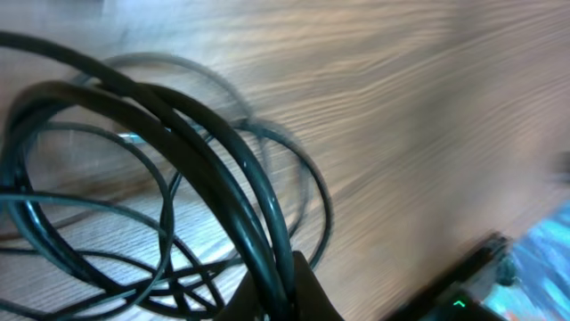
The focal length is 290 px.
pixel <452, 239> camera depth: 366 millimeters
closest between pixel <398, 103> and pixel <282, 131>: Pixel <282, 131>
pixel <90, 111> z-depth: 144 millimeters
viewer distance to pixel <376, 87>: 233 millimeters
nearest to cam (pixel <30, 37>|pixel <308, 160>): Pixel <30, 37>
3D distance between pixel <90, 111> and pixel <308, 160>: 140 millimeters
